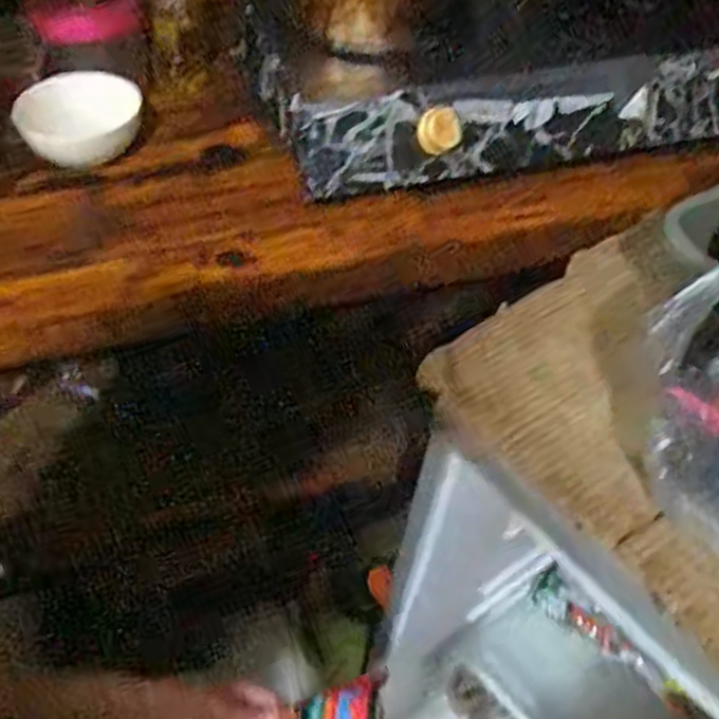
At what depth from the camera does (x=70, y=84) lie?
0.876 meters

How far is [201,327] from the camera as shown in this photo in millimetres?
827

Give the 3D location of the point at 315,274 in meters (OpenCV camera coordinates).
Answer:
(-0.051, -0.096, 0.820)

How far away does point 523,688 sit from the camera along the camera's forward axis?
3.815ft

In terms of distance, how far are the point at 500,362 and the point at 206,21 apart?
26.94 inches

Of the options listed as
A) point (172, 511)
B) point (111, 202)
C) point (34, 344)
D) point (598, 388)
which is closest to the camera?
point (598, 388)

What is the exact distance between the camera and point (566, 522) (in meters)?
0.473

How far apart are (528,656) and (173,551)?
0.589 metres

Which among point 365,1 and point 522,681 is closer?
point 365,1

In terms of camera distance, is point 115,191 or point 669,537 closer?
point 669,537

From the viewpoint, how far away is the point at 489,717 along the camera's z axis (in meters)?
1.205

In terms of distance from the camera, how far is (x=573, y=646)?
3.720 feet

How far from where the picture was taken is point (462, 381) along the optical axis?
51.3cm

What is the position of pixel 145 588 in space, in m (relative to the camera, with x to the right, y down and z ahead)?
(-0.298, 0.319, 0.972)

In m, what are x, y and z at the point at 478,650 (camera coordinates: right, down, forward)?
(0.192, 0.475, 1.187)

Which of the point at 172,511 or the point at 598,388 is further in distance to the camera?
the point at 172,511

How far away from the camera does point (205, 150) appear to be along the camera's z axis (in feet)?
2.963

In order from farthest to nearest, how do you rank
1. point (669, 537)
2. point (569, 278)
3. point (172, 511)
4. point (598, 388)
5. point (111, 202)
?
point (172, 511)
point (111, 202)
point (569, 278)
point (598, 388)
point (669, 537)

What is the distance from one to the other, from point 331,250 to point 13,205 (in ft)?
1.236

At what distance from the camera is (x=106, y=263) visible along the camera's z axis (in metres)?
0.762

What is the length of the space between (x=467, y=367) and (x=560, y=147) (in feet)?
1.614

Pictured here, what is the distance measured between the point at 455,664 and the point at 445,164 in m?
0.798

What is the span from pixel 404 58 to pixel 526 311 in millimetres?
411
